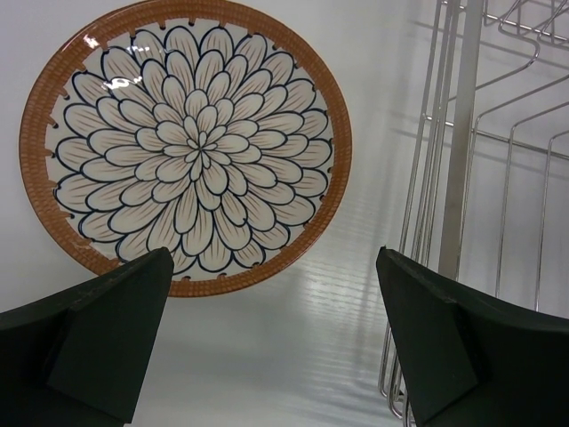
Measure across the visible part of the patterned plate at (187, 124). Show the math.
Actual span ≈ 20.2 cm
Edge pixels: (29, 98), (343, 190)
Span in pixels = √((343 − 29)² + (190 − 98)²) = 327 px
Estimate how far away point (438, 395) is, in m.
0.09
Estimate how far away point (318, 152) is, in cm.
24.4
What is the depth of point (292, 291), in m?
0.24
